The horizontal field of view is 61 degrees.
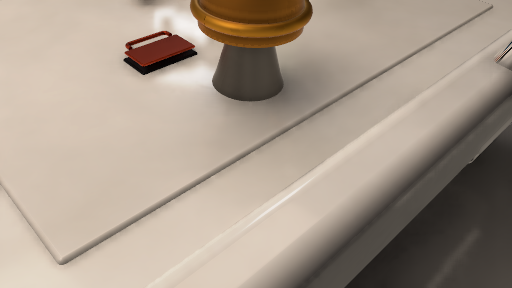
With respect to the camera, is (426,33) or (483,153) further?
(483,153)

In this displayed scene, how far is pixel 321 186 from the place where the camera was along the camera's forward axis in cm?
29.0

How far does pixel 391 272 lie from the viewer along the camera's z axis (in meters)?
0.717

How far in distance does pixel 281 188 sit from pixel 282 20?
0.576 feet

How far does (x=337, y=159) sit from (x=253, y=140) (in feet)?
0.556

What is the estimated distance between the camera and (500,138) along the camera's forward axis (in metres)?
1.012

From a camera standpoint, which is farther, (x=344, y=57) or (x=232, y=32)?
(x=344, y=57)

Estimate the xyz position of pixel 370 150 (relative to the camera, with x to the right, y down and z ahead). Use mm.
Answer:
(84, 5, 321)

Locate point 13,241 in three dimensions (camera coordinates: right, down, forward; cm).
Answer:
(-20.1, 8.1, 36.2)

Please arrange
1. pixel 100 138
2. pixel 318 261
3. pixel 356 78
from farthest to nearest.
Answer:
pixel 356 78
pixel 100 138
pixel 318 261

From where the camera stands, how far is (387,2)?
2.598 feet

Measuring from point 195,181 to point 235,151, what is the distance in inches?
2.29

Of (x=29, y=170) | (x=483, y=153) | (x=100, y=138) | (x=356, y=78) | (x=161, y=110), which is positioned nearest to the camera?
(x=29, y=170)

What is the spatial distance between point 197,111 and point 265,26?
128 millimetres

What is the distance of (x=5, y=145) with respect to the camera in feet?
1.457

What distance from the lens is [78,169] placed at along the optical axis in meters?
0.423

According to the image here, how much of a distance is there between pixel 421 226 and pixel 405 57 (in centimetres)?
33.0

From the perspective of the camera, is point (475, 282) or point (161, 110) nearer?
point (161, 110)

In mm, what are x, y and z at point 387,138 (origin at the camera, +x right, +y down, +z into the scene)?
(100, -4, 333)

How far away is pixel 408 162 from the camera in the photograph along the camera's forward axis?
0.317m

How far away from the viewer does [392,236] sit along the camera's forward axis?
355 millimetres

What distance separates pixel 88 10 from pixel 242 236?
0.579 metres

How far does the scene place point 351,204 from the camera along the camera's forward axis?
28.1 centimetres
